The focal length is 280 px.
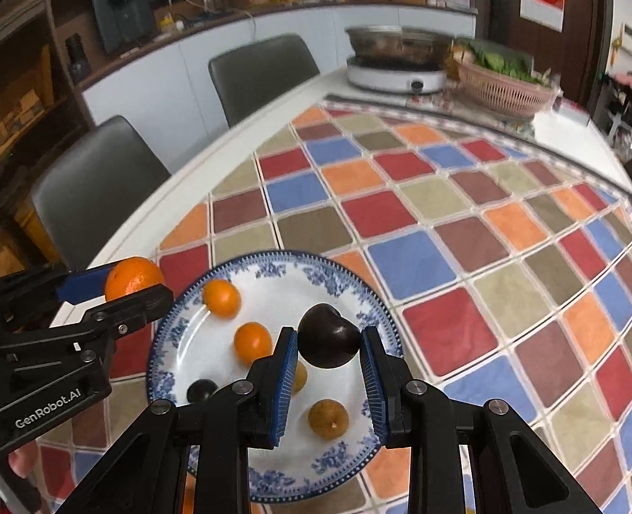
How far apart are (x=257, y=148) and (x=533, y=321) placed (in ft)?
1.48

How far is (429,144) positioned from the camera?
38.5cm

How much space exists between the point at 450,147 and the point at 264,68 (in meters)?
0.61

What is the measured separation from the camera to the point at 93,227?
1.871 ft

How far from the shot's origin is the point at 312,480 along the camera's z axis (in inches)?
5.64

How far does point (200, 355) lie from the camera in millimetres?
220

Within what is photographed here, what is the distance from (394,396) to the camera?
2.81 inches

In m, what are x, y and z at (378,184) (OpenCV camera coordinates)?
(0.078, -0.090, 0.334)

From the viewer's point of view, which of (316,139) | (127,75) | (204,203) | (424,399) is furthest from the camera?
(127,75)

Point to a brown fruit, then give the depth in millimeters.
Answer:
(328, 418), 160 millimeters

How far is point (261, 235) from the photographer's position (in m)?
0.30

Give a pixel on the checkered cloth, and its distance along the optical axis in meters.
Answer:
(460, 220), 0.281 meters

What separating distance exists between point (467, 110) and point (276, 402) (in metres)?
0.62

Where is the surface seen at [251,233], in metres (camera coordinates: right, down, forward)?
(-0.073, -0.027, 0.309)

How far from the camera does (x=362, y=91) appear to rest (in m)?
0.56

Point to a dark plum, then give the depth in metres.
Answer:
(329, 336), 0.117 metres

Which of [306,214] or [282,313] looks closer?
[282,313]

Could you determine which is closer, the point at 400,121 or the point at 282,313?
the point at 282,313

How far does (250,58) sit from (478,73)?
60.8cm

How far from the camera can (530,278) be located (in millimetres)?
223
